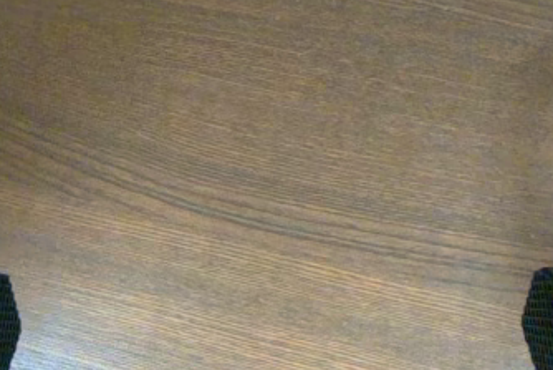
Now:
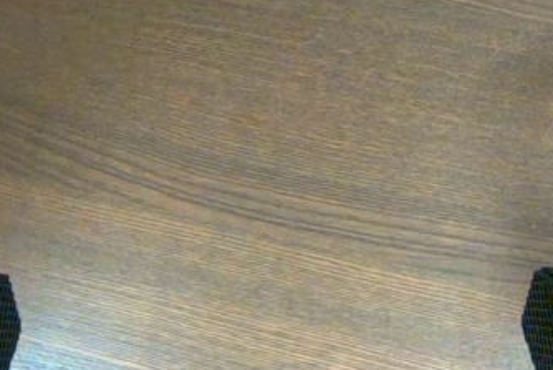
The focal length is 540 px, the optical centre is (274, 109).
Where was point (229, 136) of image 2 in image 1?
[229, 145]
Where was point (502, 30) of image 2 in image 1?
[501, 40]
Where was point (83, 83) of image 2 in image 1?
[84, 91]
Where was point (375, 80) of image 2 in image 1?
[374, 89]
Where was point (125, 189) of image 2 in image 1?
[124, 197]
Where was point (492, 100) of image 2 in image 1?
[491, 110]
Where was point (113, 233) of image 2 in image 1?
[112, 241]
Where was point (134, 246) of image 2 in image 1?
[134, 254]
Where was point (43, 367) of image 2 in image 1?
out of view
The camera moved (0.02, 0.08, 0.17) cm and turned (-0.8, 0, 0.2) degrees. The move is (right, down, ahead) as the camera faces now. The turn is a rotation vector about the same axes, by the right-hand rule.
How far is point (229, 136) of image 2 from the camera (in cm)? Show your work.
Match in image 1: (229, 145)
Lens distortion: small
Without the rotation = (229, 145) rotated by (0.8, 0, -0.2) degrees = (229, 138)
Parallax in y = 138 - 136 = 2 px, too small to triangulate
Estimated depth ≈ 35.7 cm
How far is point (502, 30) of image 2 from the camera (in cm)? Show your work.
Match in image 1: (501, 40)
Lens distortion: small
Without the rotation = (501, 40) rotated by (0.8, 0, -0.2) degrees = (501, 32)
Parallax in y = 32 - 30 = 2 px, too small to triangulate
Estimated depth ≈ 35.2 cm
